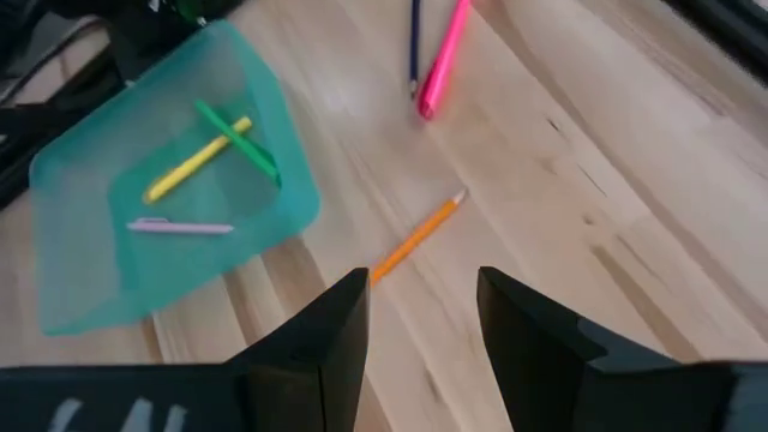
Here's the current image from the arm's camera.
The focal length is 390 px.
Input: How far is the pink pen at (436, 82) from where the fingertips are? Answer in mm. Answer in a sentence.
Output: The fingertips are 241 millimetres from the pink pen at (436, 82).
